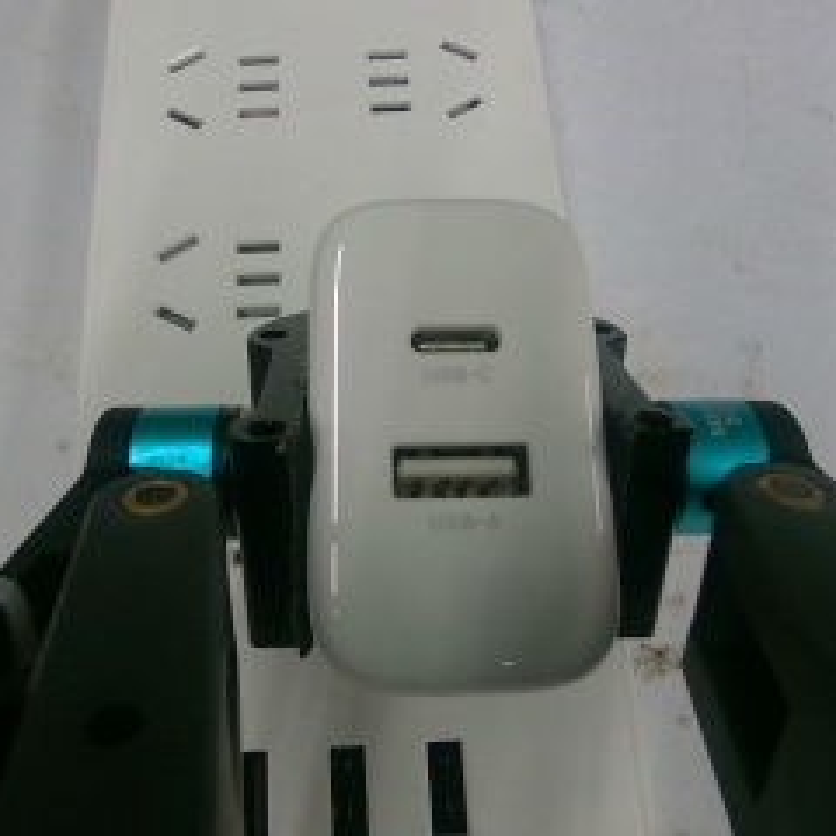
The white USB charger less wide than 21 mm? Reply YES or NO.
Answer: NO
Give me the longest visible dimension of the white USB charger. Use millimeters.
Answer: 58 mm
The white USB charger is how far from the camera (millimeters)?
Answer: 84 mm
